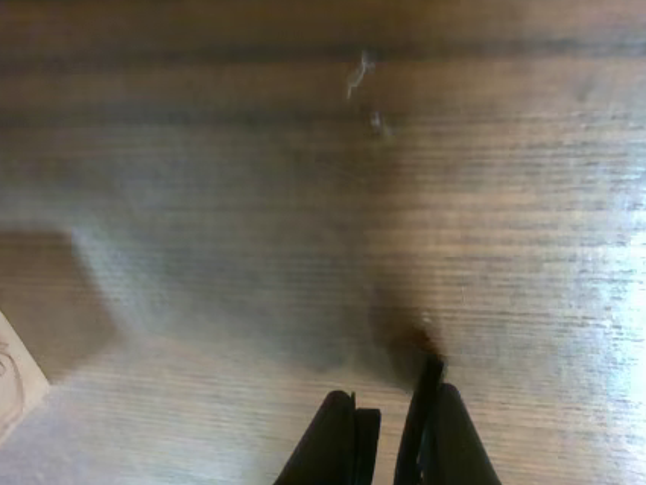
Operator: Is the surface at (x=145, y=263) nearer to the camera than the surface at (x=120, y=389), or the other way round?
[1] the surface at (x=145, y=263)
[2] the surface at (x=120, y=389)
Robot: [1] the surface at (x=145, y=263)
Operator: Is the surface at (x=598, y=87) nearer to the camera than the surface at (x=310, y=282), or the other way round?
[1] the surface at (x=598, y=87)
[2] the surface at (x=310, y=282)
Robot: [1] the surface at (x=598, y=87)
Operator: Is the surface at (x=582, y=177) nearer to the camera than the surface at (x=213, y=393), or the other way round?
[1] the surface at (x=582, y=177)
[2] the surface at (x=213, y=393)
Robot: [1] the surface at (x=582, y=177)
